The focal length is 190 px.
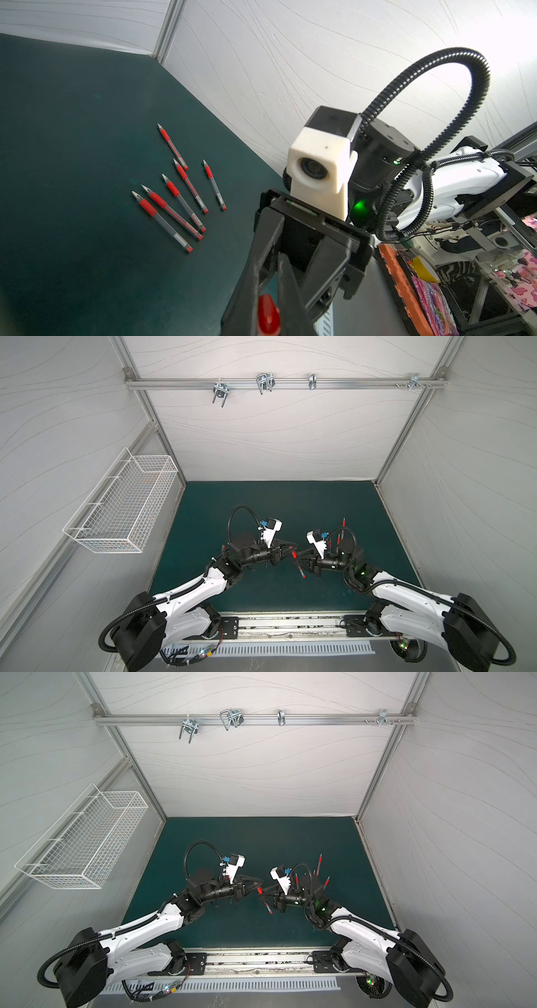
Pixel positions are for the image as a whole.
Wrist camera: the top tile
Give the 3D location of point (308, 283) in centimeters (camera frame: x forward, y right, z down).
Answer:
(12.2, 2.8, 7.4)

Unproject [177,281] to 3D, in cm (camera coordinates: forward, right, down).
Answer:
(26.8, -12.7, 16.0)

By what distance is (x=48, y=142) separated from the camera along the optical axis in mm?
283

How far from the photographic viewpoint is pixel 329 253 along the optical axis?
138 mm

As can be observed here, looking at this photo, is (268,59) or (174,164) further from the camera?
(268,59)

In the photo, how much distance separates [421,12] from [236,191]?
620 mm

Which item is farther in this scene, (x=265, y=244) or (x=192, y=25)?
(x=192, y=25)

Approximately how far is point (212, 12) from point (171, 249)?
0.667 metres

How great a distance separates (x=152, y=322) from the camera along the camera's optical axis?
22.5 cm

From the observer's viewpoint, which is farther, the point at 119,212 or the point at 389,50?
the point at 389,50

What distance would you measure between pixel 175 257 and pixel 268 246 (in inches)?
8.65

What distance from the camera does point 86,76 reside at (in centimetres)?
41.4

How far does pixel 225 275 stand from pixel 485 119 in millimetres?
752

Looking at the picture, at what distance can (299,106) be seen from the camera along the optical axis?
61.7 centimetres

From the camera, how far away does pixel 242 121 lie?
695 millimetres

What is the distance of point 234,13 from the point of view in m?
0.592

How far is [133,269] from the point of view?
248mm

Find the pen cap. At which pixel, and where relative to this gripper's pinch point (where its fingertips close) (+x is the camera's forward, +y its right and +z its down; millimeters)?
(268,316), offset (-15, 1, 11)
